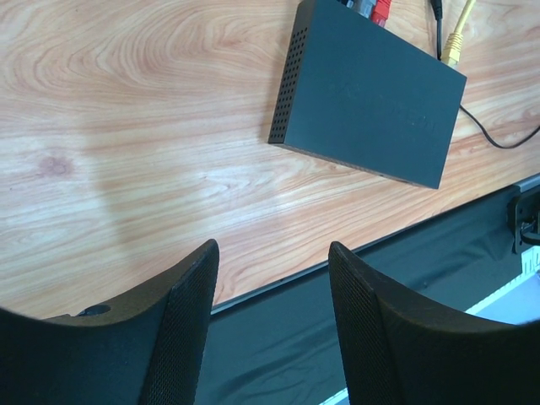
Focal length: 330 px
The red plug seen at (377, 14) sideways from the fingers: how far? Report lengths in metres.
0.074 m right
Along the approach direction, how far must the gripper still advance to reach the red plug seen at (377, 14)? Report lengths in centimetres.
17.7 cm
